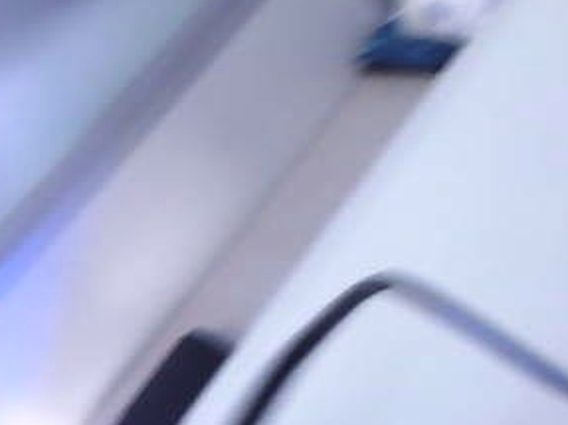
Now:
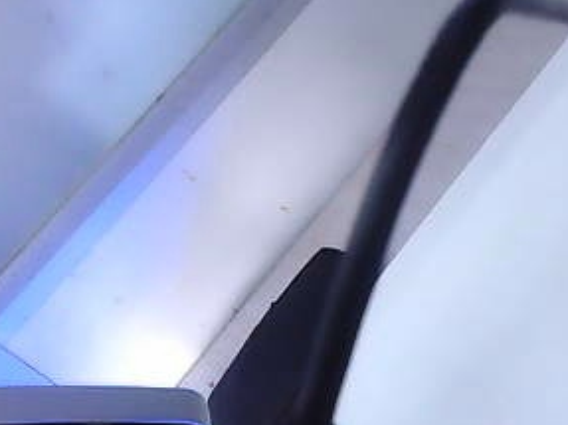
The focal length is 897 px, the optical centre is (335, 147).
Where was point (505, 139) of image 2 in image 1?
[337, 229]
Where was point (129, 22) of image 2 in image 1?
[2, 127]
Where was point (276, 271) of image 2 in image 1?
[144, 356]
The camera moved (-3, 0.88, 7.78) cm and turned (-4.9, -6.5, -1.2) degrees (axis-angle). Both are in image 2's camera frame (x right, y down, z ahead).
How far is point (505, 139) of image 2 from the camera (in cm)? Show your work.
Same point in image 1: (337, 229)
Lens distortion: small
With the camera's turn undone = (337, 229) rotated by (4.9, 6.5, 1.2) degrees = (438, 153)
Parallax in x = 438 − 505 = -67 px
Pixels from centre = 438 − 335 = 103 px
Depth = (focal length × move right − pixels from centre × move ahead) ÷ parallax = (897 × (-3) − 103 × 7.78) ÷ (-67) = (-2691 − 801.34) ÷ (-67) = -3492.34 ÷ (-67) = 52.1 cm
